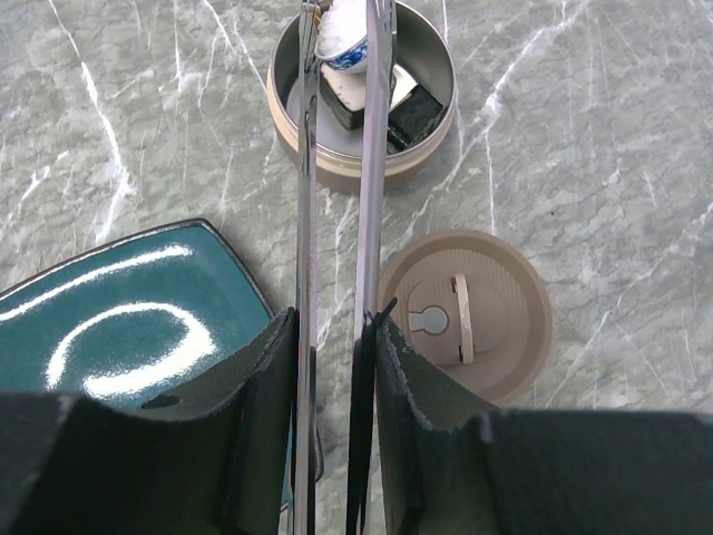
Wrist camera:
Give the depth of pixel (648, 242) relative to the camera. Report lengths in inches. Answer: The camera is 12.3 inches from pixel (648, 242).
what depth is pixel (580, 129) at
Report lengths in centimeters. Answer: Pixel (580, 129) sits about 32.3 centimeters away.
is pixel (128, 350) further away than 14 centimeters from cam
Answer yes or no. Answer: yes
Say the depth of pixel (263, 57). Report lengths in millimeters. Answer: About 310 millimeters from the camera.
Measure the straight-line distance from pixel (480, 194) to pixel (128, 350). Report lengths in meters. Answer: approx 0.249 meters
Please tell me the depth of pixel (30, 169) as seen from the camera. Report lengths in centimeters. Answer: 28.3 centimeters.
